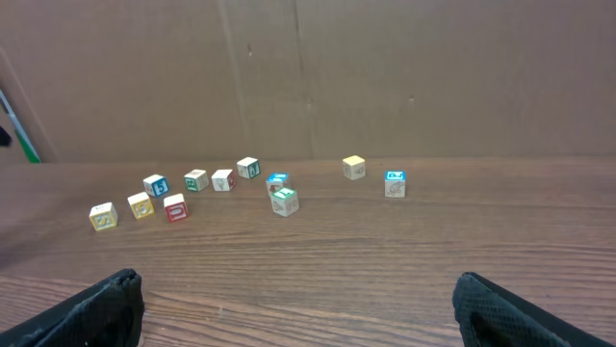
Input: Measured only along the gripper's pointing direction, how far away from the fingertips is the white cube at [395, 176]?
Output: About 35.3 cm, forward only.
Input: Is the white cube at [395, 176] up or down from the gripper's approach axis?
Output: To aim directly at the white cube at [395, 176], the end effector must shift, in its own frame, down.
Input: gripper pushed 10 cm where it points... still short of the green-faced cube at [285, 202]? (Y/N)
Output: Y
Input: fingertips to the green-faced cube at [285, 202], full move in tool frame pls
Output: Measured from the fingertips in the tool frame, the green-faced cube at [285, 202] lies 3.1 cm left, 16.1 cm down and 32.8 cm forward.
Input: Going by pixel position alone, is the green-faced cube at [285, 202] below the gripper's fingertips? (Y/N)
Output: N.
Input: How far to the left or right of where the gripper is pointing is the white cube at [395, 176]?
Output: Looks like 13.2 cm right.
